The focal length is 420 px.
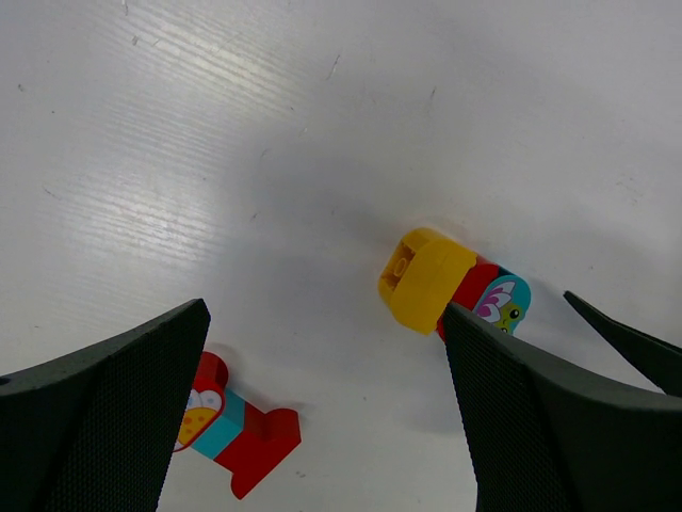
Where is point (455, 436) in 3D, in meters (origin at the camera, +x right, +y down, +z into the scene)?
(0.098, 0.150, 0.350)

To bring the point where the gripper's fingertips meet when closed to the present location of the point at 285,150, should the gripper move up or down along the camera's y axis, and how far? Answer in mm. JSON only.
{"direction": "up", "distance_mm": 83}

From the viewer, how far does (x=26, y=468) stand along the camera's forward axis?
65mm

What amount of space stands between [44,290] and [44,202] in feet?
0.183

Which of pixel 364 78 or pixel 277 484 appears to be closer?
pixel 364 78

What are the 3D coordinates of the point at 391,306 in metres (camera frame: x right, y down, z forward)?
(0.033, 0.030, 0.266)

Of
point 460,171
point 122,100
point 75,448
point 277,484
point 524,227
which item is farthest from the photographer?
point 277,484

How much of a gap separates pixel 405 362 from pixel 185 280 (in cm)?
17.0

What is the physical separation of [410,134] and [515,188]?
86mm

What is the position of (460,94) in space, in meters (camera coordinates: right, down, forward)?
(0.077, -0.104, 0.263)

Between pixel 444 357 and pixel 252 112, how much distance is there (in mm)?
225

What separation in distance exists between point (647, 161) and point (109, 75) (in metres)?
0.361

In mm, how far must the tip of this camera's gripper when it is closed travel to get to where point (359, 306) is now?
149

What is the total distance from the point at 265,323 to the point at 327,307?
0.044m

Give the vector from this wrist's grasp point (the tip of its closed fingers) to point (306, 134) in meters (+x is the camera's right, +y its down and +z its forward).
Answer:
(-0.014, -0.093, 0.105)

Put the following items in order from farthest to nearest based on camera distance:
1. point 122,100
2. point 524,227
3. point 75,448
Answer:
point 524,227
point 122,100
point 75,448

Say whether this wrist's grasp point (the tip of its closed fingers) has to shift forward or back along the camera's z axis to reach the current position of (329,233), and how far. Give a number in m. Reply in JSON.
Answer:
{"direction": "forward", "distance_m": 0.127}

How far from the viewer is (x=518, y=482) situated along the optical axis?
0.289 feet

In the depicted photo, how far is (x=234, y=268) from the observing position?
10.70 inches

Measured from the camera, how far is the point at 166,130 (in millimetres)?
240

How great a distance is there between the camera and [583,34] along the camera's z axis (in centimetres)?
26.5

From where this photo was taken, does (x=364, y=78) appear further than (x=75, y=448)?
Yes

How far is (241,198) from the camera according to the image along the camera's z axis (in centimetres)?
25.9

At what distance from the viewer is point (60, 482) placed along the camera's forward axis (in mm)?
73

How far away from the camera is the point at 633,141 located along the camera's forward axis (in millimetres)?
295

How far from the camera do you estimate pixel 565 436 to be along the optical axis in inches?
2.77

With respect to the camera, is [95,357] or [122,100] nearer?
[95,357]
